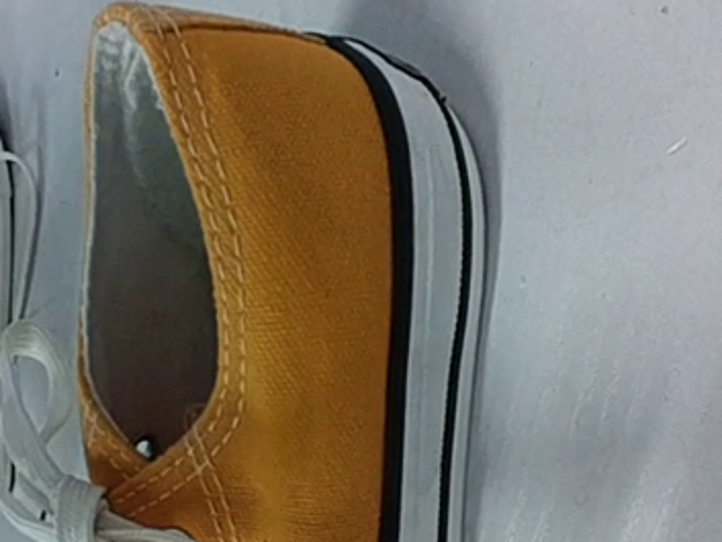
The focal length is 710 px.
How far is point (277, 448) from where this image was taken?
0.12 metres

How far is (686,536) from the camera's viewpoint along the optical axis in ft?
0.37

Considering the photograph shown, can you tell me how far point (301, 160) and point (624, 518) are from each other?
0.09 m

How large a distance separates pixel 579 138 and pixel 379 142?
4.2 cm

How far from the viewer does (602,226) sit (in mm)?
129

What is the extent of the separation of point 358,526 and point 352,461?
0.01 m

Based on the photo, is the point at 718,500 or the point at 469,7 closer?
the point at 718,500

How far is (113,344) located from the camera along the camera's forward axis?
0.14 m

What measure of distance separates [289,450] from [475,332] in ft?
0.15

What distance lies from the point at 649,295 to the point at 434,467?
0.05m

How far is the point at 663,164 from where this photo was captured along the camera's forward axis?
0.12 meters

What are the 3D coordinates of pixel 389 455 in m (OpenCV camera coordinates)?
(0.005, 0.033, 0.123)

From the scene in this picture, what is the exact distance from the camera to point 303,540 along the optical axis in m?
0.12

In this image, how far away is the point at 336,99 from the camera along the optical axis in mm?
116

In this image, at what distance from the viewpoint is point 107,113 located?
0.12 meters

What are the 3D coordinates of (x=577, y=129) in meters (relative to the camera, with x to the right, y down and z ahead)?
(0.043, -0.028, 0.133)

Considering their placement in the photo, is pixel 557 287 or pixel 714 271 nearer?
pixel 714 271

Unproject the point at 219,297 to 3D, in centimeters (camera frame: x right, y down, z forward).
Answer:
(-2.3, 0.4, 11.4)

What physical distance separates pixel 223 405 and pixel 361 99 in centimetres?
5.8

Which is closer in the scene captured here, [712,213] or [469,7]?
[712,213]

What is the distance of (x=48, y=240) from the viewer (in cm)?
30.9
